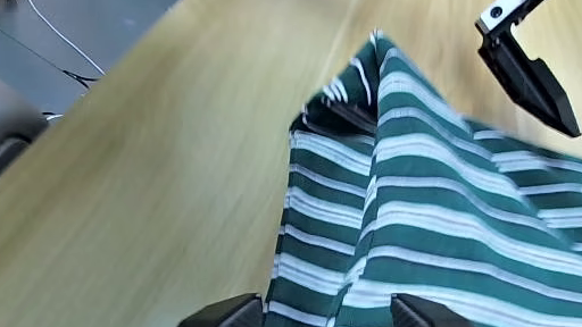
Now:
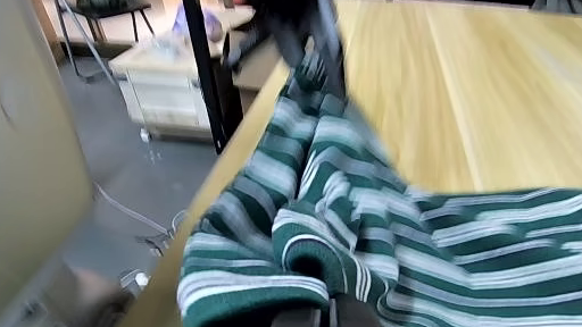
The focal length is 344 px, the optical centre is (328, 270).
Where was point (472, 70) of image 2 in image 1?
out of view
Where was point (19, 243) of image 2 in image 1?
out of view
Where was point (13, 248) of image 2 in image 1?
out of view
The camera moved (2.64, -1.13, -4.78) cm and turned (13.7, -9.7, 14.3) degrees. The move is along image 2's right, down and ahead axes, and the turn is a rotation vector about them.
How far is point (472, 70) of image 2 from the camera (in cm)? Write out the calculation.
In image 1: out of view, so can't triangulate
Estimated depth: about 46.2 cm
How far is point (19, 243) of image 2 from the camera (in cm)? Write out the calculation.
In image 1: out of view, so can't triangulate
Estimated depth: about 14.6 cm
